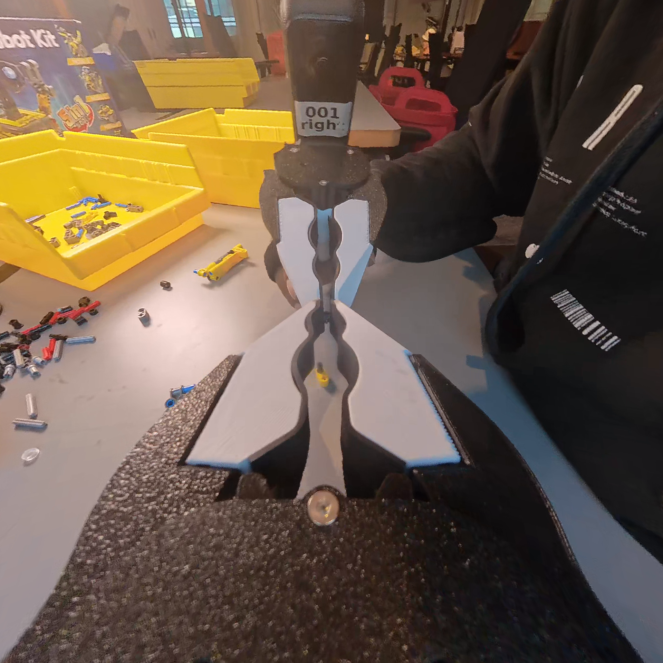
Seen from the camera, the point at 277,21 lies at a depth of 365.0 cm.
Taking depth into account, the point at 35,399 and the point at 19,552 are 11.4 cm apart.
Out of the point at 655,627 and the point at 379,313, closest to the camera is the point at 655,627.
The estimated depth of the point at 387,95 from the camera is 99.1 cm.
